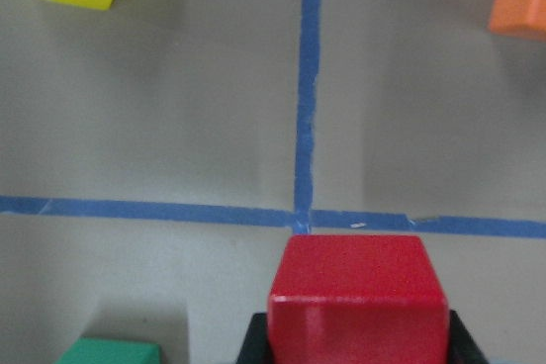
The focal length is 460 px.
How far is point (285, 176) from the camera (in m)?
0.238
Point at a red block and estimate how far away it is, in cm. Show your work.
Position in the image: (359, 308)
Edges: (268, 321), (448, 321)
Span in pixels = 448 - 268 = 180 px
Physical span ≈ 4.9 cm
Distance from the camera = focal length · physical span / span in pixels = 460 · 4.9 / 180 = 12.5 cm
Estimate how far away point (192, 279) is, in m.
0.255
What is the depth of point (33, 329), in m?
0.269
